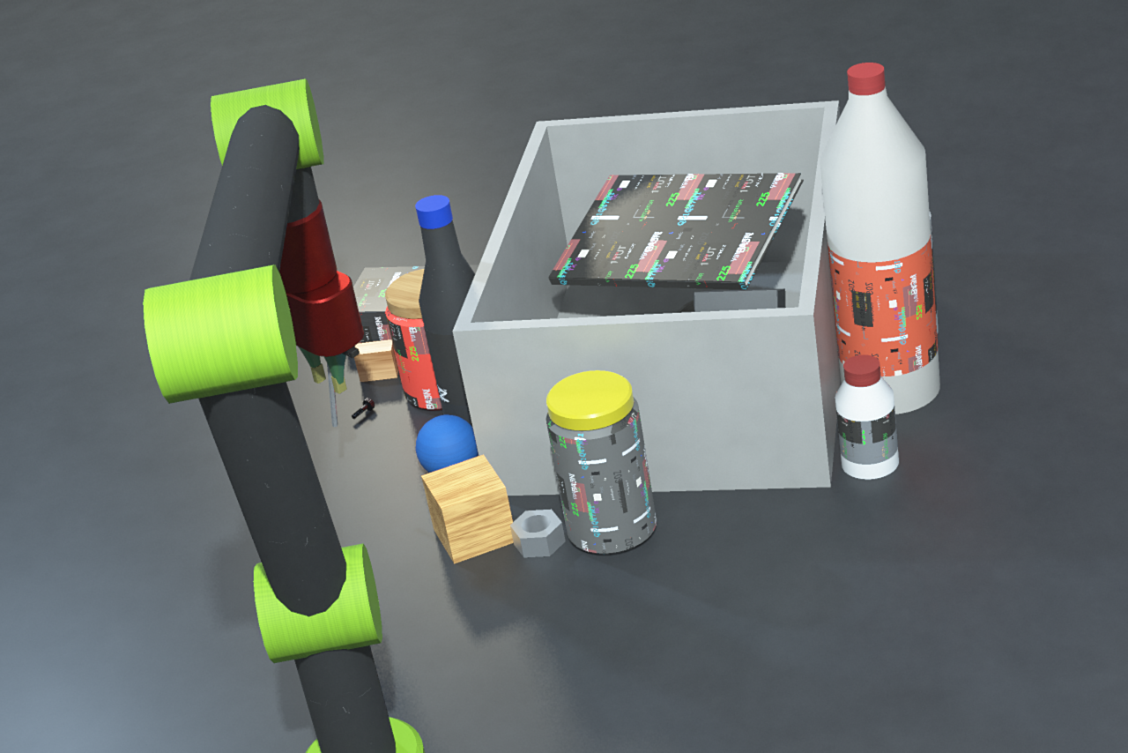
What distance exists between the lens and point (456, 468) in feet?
5.564

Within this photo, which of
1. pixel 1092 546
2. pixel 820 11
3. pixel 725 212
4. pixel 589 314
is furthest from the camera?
pixel 820 11

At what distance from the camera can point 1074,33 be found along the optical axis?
7.823 feet

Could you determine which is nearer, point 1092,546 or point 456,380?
point 1092,546

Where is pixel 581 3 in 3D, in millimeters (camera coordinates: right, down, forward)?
(23, -507, 2712)

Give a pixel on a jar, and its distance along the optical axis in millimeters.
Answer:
(600, 462), 1600 millimeters

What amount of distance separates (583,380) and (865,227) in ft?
0.893

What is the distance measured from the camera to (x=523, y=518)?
1.683 m

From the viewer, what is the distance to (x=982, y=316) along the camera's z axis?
188.0 cm

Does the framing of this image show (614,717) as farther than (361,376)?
No

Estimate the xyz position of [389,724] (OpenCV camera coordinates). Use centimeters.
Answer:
(-12.5, 24.9, 143.1)

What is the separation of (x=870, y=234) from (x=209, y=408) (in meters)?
0.690

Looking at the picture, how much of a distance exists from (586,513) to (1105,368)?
19.68 inches

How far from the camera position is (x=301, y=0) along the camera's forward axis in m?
2.888

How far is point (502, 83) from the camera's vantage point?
252.1 cm

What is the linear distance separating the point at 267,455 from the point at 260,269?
0.124 meters

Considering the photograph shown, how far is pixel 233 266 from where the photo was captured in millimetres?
1197

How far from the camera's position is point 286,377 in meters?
1.156

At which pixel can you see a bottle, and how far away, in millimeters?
(866, 420), 1658 millimeters
